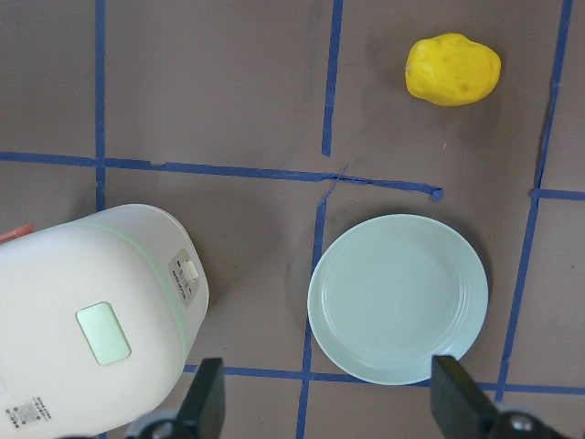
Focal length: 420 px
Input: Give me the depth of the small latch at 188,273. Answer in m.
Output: about 0.394 meters
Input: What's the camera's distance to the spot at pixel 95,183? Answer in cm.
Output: about 46.2 centimeters
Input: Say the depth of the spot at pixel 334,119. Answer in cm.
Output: about 44.9 centimeters
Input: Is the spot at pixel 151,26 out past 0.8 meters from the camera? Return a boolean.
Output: false
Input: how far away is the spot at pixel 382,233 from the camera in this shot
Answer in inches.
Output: about 18.0 inches
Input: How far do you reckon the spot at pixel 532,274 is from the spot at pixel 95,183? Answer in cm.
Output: about 50.0 centimeters
